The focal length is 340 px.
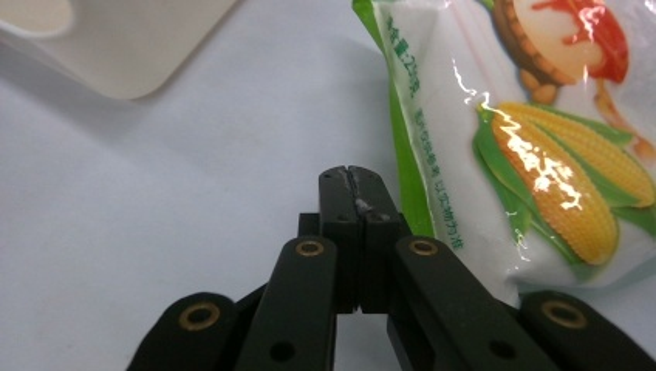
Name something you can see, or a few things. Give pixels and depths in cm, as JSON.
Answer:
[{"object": "green-and-white snack bag", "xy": [534, 132], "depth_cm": 9.4}]

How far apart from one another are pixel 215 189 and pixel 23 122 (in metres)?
0.12

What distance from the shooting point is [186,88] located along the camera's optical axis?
0.17 m

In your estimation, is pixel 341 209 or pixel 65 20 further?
pixel 65 20

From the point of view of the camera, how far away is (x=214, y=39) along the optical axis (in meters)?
0.18

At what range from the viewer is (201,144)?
0.15m

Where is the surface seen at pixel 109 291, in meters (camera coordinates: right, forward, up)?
(-0.086, 0.131, -0.042)

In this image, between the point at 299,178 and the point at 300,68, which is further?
the point at 300,68

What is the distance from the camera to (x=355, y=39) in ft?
0.55

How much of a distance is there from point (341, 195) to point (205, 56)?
130mm

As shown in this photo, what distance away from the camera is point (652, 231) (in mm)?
87

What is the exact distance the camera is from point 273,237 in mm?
130

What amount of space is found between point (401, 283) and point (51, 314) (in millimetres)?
141

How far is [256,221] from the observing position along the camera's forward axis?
0.13m

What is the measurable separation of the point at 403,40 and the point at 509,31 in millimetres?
34

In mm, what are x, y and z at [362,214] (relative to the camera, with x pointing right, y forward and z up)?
(9, 85, -7)

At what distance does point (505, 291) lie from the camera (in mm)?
76

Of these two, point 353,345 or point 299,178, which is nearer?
point 353,345
